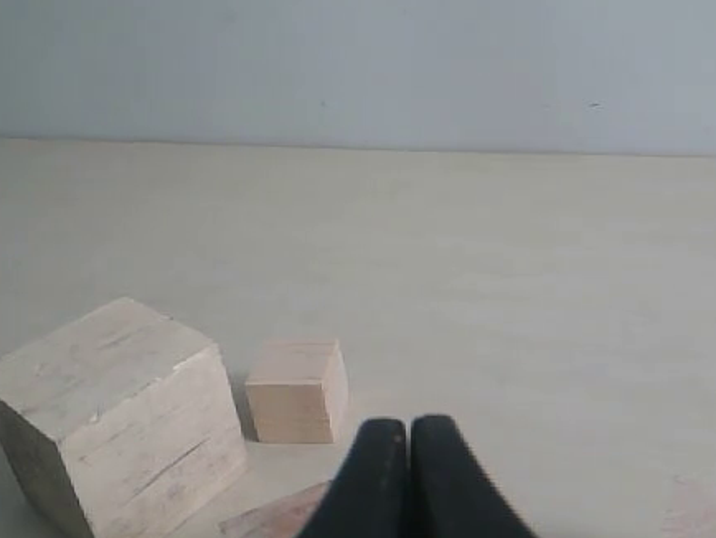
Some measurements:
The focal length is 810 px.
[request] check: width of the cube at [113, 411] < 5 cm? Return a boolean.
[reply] False
